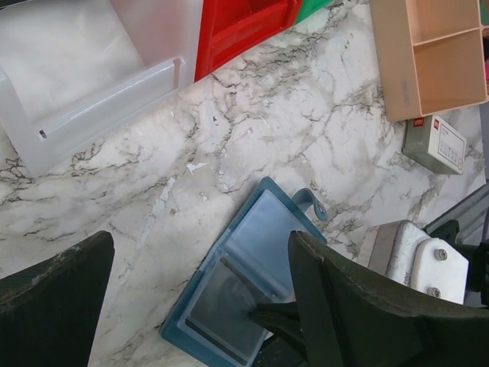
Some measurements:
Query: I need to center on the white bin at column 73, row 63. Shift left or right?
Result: Relative to my fingers, the white bin at column 73, row 63 is on my left.
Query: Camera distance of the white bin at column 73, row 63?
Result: The depth of the white bin at column 73, row 63 is 220 mm.
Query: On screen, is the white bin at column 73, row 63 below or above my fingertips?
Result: The white bin at column 73, row 63 appears above the fingertips in the 2D image.
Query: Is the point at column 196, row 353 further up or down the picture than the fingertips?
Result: In the picture, the point at column 196, row 353 appears further down.
